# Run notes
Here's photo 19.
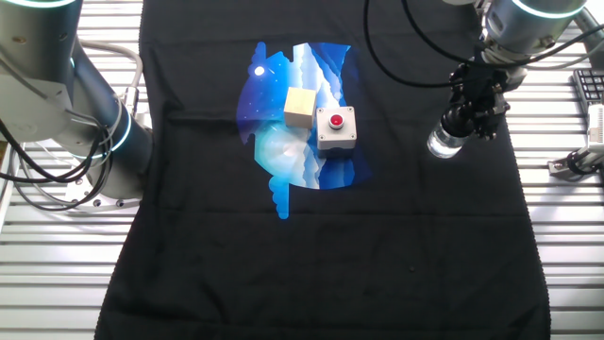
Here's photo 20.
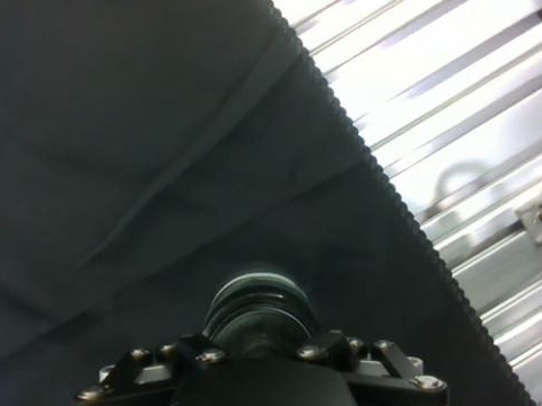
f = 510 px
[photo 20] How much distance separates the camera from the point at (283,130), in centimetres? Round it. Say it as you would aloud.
Thirty-five centimetres
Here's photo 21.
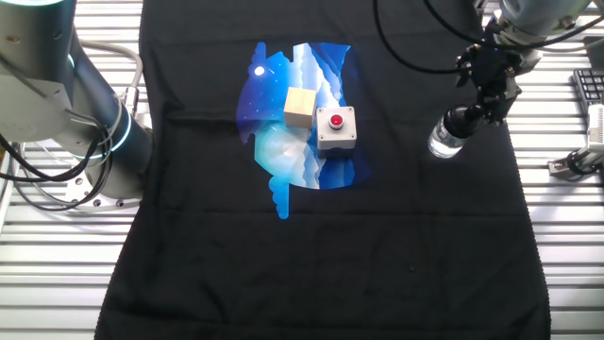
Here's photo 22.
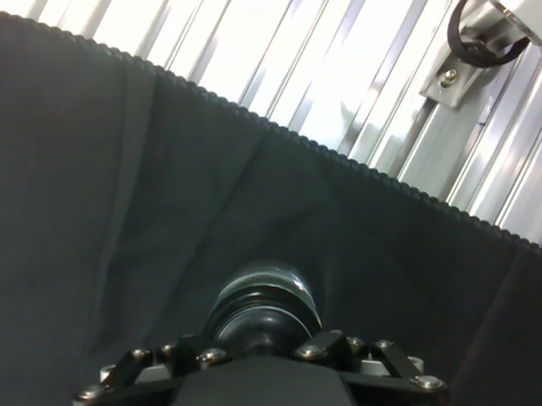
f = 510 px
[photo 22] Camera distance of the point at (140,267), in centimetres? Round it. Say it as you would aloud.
Thirty-six centimetres
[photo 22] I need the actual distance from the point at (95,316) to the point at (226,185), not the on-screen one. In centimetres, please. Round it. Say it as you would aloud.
Thirteen centimetres
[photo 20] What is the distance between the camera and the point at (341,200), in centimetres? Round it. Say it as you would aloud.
Thirty-six centimetres
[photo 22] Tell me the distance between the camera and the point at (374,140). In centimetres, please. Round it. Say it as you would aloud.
Thirty-seven centimetres
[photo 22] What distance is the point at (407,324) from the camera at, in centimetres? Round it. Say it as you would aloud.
Thirty-seven centimetres
